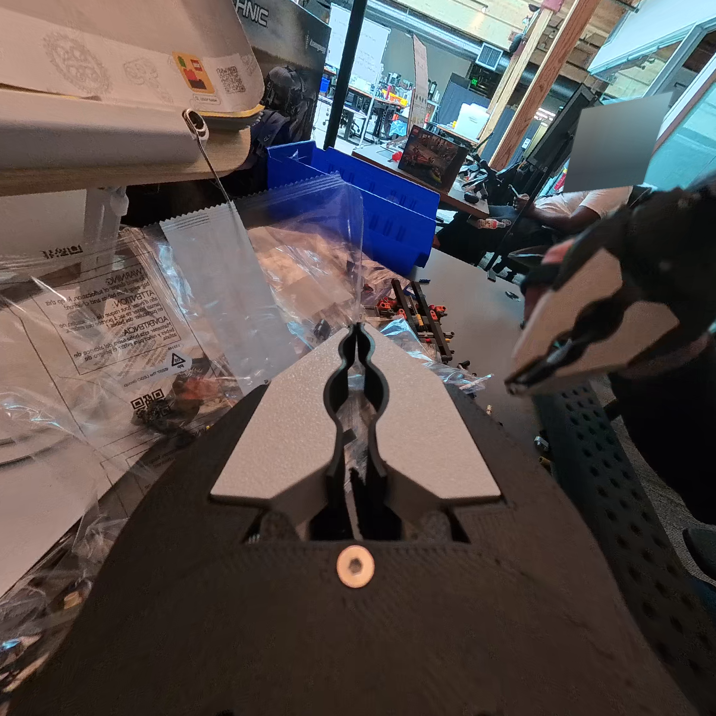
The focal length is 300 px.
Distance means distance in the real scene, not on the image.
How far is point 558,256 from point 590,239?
3.4 cm

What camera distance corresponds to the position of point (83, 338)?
22.6 centimetres

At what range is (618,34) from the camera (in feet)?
14.35

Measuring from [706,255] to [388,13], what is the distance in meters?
7.22

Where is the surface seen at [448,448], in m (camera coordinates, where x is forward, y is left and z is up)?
(0.074, -0.022, -0.022)

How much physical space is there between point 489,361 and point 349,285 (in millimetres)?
219

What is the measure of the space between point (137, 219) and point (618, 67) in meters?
7.06

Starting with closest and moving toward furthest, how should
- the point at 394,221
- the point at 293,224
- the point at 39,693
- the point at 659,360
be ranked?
the point at 39,693 → the point at 659,360 → the point at 293,224 → the point at 394,221

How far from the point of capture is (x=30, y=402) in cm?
19.1

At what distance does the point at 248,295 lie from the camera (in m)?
0.17

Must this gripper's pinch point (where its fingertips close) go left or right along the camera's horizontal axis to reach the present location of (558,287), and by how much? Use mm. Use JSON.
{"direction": "right", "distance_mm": 127}

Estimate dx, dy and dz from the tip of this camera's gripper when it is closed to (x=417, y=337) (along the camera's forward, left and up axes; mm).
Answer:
(204, -70, 9)

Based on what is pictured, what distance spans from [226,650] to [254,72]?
0.818 feet

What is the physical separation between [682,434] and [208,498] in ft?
1.35

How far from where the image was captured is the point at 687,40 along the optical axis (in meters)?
3.06

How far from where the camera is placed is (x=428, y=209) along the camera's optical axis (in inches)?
24.70

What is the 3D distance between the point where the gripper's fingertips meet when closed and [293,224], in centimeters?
33.3

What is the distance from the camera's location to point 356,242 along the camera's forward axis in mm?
421

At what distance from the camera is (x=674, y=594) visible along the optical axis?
223 mm

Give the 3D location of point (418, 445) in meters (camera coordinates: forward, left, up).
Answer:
(0.075, -0.015, -0.022)

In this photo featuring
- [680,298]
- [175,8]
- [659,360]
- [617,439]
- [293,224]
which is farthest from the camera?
[293,224]

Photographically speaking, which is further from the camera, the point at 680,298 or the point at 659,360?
the point at 659,360

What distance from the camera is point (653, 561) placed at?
9.39 inches

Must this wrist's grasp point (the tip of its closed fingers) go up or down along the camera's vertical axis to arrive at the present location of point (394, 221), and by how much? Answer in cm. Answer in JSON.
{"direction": "up", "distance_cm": 19.7}

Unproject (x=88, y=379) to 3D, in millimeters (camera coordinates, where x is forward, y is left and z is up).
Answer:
(210, 188, -15)

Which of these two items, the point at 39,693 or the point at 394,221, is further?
the point at 394,221

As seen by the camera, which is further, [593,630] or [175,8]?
[175,8]
